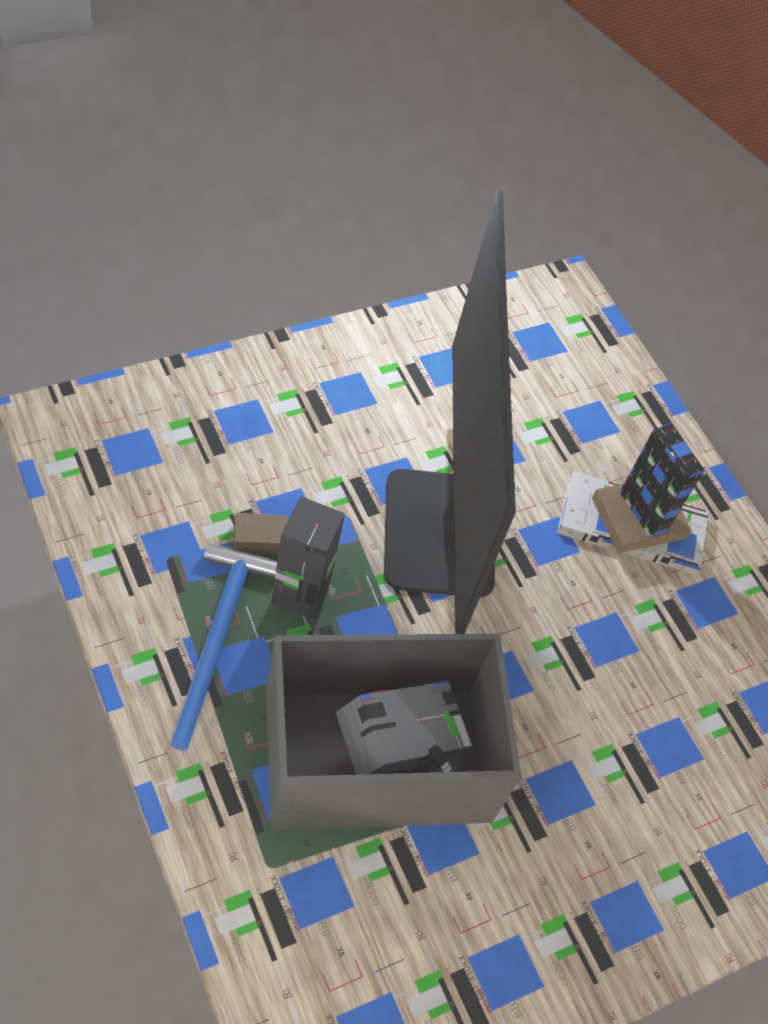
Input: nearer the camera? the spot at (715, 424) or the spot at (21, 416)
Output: spot at (21, 416)
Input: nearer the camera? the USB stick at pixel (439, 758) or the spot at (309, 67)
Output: USB stick at pixel (439, 758)
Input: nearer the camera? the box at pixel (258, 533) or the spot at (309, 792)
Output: spot at (309, 792)
